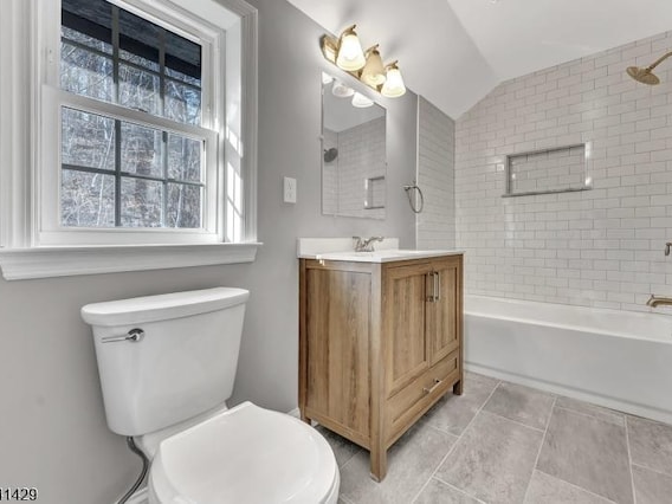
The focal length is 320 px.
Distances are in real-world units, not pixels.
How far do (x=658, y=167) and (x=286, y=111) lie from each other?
260 centimetres

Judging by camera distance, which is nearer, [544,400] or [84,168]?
[84,168]

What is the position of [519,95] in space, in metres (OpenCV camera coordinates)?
(1.64, -1.39, 2.73)

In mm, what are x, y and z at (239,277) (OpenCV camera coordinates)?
(-409, 109, 1386)

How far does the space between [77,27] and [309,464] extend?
5.03 ft

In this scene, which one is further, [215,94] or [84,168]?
[215,94]

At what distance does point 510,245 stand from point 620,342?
1.23 m

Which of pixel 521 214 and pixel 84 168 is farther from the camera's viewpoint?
pixel 521 214

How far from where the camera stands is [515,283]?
2781 millimetres

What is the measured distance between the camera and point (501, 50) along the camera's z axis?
8.01 feet

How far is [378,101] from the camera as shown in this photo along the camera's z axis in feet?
6.92

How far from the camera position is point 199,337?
105 centimetres

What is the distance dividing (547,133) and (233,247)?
2.72 m

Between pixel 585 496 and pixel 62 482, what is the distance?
1.80 m

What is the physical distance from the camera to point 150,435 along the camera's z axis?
100 centimetres

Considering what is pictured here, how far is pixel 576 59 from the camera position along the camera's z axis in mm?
2437

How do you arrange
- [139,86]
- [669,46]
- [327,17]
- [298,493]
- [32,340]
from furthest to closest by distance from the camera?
[669,46]
[327,17]
[139,86]
[32,340]
[298,493]

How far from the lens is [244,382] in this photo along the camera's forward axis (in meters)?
1.41

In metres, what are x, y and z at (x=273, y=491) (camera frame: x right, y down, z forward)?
(-0.13, 0.53, 0.71)

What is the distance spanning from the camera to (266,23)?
1448mm

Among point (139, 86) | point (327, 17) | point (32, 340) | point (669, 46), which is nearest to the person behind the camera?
point (32, 340)

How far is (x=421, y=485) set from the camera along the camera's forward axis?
126 cm

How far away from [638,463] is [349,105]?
7.45 ft
